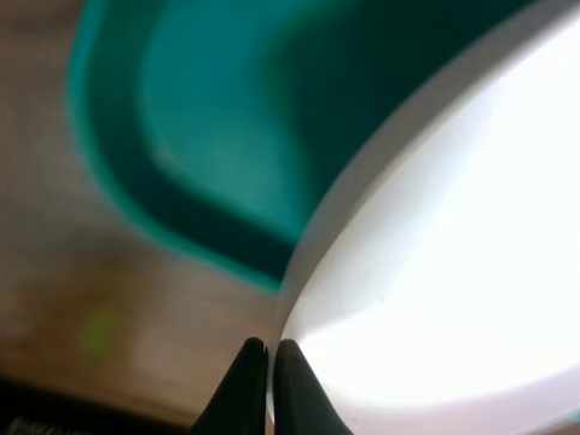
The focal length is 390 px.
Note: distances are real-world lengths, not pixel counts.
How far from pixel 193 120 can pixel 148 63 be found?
0.019 meters

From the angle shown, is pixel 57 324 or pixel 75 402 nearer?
pixel 57 324

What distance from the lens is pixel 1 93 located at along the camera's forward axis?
10.5cm

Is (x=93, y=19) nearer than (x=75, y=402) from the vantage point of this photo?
Yes

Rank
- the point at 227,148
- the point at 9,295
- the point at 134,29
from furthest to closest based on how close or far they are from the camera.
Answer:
the point at 9,295
the point at 227,148
the point at 134,29

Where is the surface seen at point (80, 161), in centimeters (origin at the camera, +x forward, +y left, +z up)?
(12.0, 6.6, 1.8)

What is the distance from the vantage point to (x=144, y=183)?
11.3 cm

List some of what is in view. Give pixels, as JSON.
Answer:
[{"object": "plate", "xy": [486, 242]}]

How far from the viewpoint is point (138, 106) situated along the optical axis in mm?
105

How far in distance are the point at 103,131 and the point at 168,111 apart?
0.72 inches

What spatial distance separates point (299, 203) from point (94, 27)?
74 mm

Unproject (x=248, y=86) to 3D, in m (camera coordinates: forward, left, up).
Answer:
(0.104, 0.011, 0.035)

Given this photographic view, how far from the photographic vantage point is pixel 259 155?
0.117 metres

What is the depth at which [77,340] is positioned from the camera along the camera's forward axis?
179 millimetres

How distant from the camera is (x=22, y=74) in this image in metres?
0.102

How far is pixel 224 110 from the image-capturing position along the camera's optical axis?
10.8cm

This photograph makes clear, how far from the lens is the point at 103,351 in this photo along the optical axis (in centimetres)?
18.4

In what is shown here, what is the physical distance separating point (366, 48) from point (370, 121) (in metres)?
0.020
